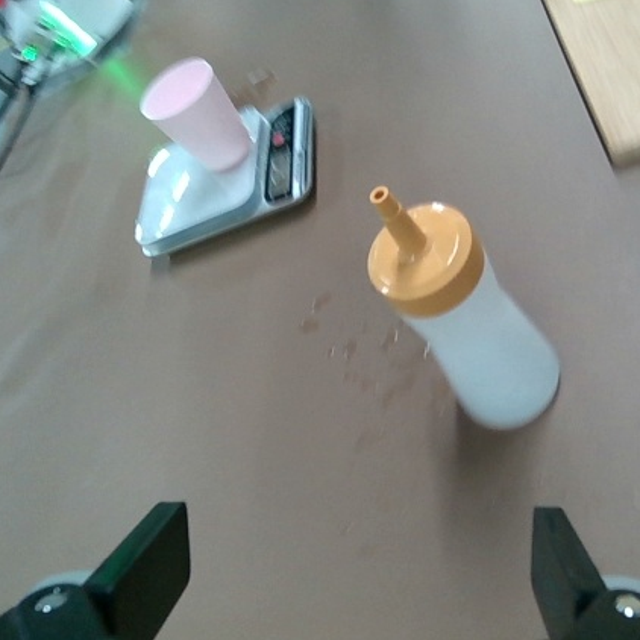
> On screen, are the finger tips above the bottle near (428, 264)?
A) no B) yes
A)
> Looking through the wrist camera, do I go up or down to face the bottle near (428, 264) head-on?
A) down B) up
B)
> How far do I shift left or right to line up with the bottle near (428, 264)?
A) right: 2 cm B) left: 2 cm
A)
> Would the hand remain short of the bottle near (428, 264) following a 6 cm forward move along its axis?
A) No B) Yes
B)
